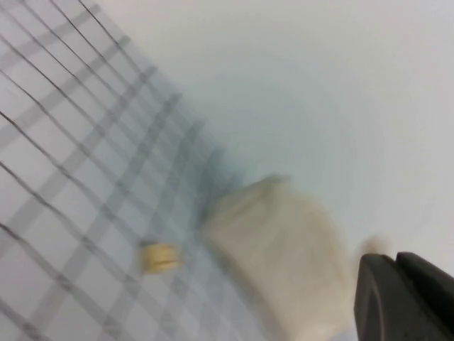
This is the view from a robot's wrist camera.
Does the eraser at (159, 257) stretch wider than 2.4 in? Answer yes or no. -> No.
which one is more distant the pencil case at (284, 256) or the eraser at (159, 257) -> The pencil case.
